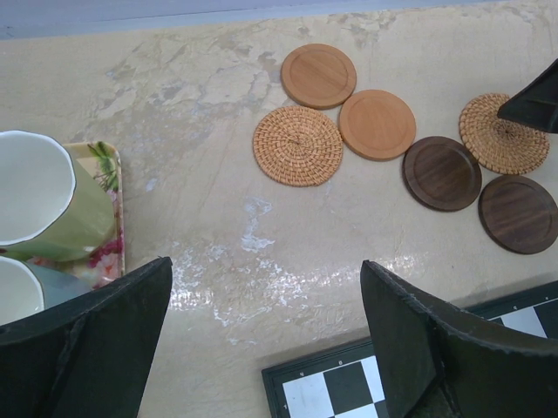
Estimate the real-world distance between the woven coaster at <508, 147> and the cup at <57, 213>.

~45.6 cm

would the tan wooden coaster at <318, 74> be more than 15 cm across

no

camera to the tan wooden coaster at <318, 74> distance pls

I'd say 40.2 cm.

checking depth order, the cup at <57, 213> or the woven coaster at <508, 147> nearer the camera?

It's the cup.

